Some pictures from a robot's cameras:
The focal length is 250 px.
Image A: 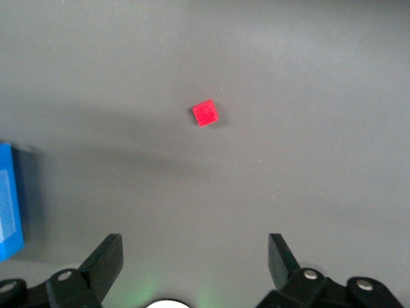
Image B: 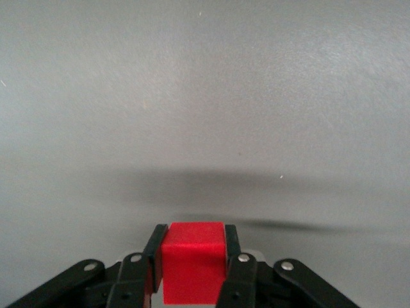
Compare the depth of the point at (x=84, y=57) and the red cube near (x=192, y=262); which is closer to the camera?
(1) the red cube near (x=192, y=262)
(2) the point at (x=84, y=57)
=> 1
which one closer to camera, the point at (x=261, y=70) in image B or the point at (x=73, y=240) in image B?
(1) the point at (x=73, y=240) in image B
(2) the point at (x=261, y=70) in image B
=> 2
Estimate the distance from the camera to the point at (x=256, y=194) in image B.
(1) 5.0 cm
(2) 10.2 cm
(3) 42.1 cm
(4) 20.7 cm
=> 4
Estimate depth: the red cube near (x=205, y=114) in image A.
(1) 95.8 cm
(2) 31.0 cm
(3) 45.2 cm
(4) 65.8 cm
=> 3
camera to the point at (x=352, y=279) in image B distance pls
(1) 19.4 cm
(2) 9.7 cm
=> 1
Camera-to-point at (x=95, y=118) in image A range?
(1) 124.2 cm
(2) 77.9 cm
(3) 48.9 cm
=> 3
